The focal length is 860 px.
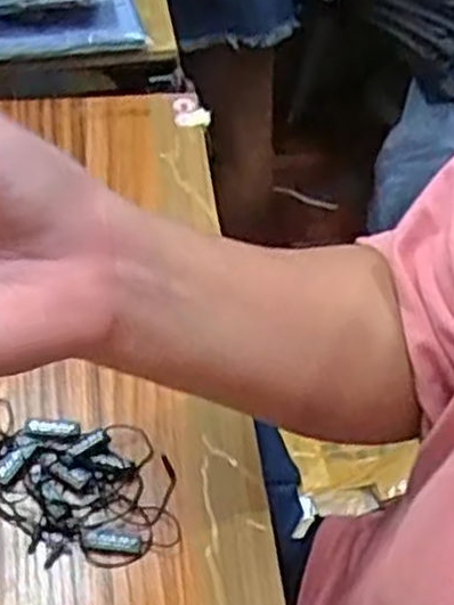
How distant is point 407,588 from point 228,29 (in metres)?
0.971

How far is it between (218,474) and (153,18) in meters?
0.374

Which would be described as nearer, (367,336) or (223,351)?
(223,351)

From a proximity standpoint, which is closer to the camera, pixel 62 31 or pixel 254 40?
pixel 62 31

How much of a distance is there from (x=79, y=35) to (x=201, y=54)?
57.4cm

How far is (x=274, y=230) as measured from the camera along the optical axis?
189.4cm

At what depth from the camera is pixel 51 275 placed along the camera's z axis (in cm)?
23.8

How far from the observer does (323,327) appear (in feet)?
1.106

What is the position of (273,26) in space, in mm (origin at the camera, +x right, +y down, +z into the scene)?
(55, -352, 1189)

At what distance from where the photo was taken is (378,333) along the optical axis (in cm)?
35.7

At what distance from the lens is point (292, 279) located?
341mm

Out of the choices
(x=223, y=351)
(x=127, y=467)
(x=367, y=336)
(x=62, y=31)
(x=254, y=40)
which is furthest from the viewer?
(x=254, y=40)

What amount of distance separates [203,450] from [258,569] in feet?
0.223

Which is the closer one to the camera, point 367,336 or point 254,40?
point 367,336

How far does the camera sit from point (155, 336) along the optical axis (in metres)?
0.271

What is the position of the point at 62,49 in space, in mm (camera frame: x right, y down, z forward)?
(-114, -171, 609)

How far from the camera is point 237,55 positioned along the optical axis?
1206mm

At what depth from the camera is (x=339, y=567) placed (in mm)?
466

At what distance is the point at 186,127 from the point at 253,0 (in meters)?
0.618

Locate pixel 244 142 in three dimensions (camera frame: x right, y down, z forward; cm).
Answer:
(2.3, -23.4, 134.7)

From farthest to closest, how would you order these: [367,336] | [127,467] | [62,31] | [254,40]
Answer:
[254,40] > [62,31] > [127,467] > [367,336]

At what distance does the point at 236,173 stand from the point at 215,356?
1.105 m

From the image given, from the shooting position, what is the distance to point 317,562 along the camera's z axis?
1.560ft
